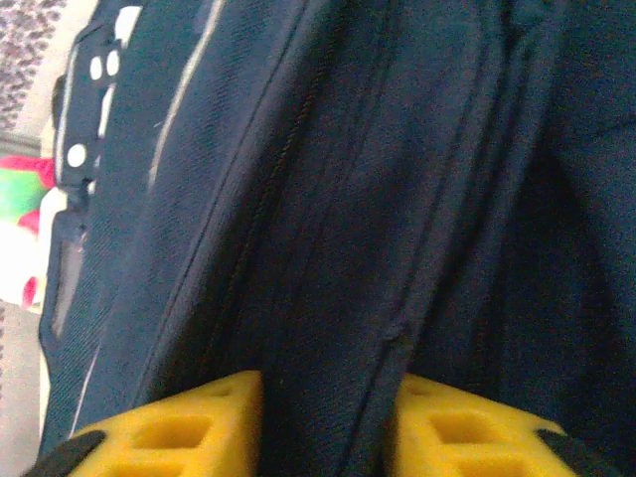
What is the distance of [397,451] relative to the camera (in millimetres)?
76

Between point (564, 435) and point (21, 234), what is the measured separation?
23.14 inches

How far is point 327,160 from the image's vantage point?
8.6cm

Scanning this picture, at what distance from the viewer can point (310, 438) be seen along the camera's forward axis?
0.08 metres

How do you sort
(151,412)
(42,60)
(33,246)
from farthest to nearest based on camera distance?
(42,60), (33,246), (151,412)

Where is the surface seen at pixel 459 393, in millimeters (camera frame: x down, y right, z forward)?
(30, 28, 78)

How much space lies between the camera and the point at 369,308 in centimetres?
8.0

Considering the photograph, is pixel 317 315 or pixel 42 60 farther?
pixel 42 60

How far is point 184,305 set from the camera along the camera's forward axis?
8.0 centimetres

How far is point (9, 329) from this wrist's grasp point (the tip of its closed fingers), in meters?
0.72

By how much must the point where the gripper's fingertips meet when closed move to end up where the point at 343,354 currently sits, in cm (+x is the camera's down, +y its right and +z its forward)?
(-1.3, 0.4, -1.4)

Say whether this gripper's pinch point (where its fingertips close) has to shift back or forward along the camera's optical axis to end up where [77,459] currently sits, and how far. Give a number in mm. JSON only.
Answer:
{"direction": "back", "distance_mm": 37}

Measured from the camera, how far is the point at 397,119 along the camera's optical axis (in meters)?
0.09

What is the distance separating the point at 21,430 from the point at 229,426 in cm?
71.7

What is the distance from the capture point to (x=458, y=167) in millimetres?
81

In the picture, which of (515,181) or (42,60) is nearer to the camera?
(515,181)

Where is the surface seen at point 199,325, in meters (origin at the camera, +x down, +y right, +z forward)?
(0.017, -0.025, 0.082)

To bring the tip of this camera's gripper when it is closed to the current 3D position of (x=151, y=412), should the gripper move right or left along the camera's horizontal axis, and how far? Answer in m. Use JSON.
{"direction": "left", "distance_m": 0.031}

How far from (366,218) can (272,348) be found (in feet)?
0.12

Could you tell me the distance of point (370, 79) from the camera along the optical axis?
0.09 m

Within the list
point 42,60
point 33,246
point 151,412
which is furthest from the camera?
point 42,60

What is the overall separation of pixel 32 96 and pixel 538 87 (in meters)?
0.77

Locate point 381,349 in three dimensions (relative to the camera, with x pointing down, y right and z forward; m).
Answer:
(0.021, 0.012, 0.077)

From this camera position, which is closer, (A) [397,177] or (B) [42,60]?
(A) [397,177]

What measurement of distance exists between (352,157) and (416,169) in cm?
1.4

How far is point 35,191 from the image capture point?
0.48m
